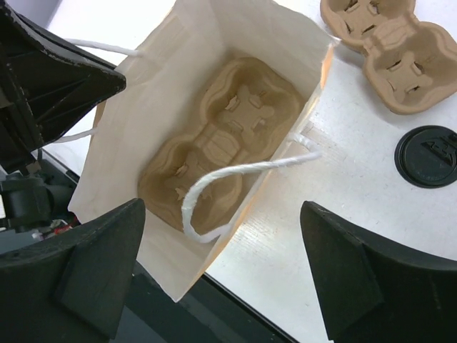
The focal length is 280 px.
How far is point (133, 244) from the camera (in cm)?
13.1
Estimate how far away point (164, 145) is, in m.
0.32
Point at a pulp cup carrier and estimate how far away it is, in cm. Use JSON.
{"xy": [221, 135], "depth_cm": 32.9}
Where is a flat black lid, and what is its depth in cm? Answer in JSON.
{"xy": [430, 155], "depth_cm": 38.8}
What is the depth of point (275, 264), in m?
0.45
